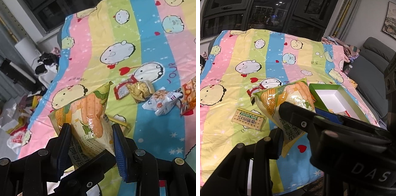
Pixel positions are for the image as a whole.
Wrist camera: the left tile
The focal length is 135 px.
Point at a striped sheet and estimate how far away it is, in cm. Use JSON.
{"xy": [168, 30], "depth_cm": 47.7}
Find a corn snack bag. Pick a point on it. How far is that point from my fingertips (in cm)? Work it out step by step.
Where the fingertips would meet: at (91, 129), depth ≈ 12.9 cm
Corn snack bag: at (90, 118), depth ≈ 10.4 cm
Forward = object depth - fingertip depth = 10.4 - 12.9 = -2.5 cm
Right of the fingertips ≈ -0.2 cm
Down from the fingertips ≈ -1.6 cm
Total distance = √(forward² + right² + down²) = √((-2.5)² + (-0.2)² + (-1.6)²) = 3.0 cm
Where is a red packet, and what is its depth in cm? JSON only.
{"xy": [122, 90], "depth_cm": 37.3}
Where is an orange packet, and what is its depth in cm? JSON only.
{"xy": [195, 94], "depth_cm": 21.6}
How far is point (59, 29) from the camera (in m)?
1.199
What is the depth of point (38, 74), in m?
0.780
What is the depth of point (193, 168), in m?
0.157
